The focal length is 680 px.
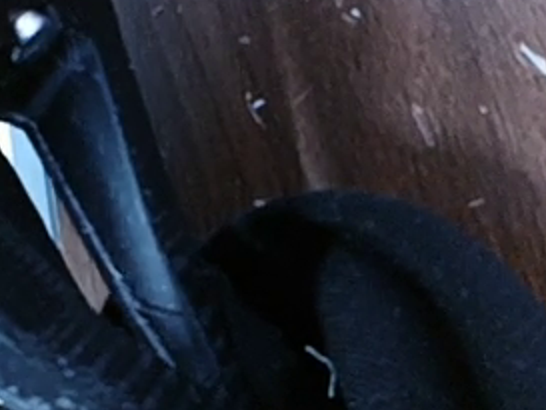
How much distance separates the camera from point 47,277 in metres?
0.063

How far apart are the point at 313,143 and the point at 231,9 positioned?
29 millimetres

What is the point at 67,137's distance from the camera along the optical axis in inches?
3.38

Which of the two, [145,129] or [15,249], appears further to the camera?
[145,129]

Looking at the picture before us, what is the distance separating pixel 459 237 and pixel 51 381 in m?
0.046

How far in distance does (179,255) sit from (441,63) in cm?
4.1

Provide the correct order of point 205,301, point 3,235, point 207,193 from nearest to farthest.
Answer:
1. point 3,235
2. point 205,301
3. point 207,193

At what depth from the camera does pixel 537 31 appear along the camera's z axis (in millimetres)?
76

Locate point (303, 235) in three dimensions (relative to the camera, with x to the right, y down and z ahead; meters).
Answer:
(0.004, 0.004, 0.084)

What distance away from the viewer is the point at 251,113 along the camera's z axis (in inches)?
4.09

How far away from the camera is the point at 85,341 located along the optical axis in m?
0.063

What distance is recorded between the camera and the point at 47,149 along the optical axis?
8.7 centimetres

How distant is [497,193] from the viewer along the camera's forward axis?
0.078 meters

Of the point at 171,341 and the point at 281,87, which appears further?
the point at 281,87

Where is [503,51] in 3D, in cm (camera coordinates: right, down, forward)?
(2.8, -1.9, 7.9)

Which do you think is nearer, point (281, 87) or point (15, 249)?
point (15, 249)

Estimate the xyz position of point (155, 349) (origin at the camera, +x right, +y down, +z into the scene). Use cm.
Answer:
(-1.4, 1.7, 8.0)

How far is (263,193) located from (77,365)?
0.047m

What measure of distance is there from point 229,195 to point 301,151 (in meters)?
0.015

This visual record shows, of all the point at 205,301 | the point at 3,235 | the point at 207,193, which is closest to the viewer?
the point at 3,235

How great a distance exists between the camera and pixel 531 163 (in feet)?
0.249

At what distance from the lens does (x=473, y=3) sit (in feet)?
0.265

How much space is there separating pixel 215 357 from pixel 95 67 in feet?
0.131
